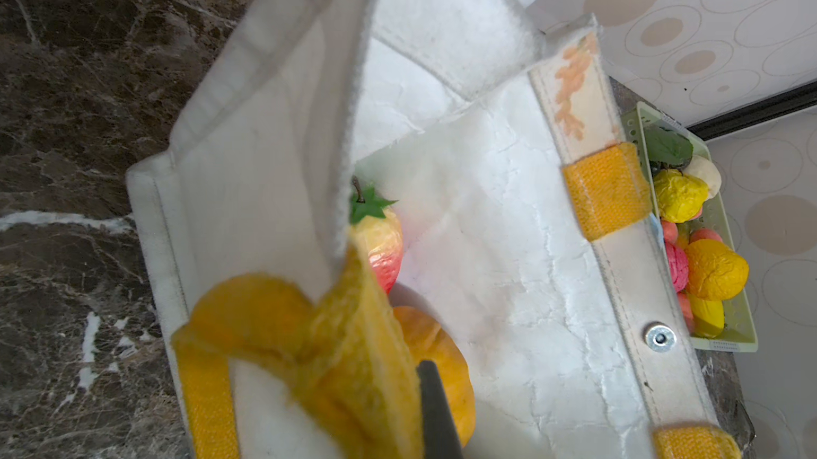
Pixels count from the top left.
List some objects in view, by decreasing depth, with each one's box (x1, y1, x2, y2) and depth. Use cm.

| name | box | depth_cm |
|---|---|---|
| green plastic basket | [622, 102, 758, 352] | 50.5 |
| yellow fruit | [687, 295, 725, 338] | 49.5 |
| green vegetable | [645, 126, 693, 167] | 48.1 |
| yellow fruit | [653, 169, 709, 224] | 47.9 |
| pink fruit | [665, 242, 689, 292] | 47.1 |
| yellow fruit | [686, 239, 749, 302] | 45.8 |
| yellow fruit | [393, 306, 476, 446] | 22.4 |

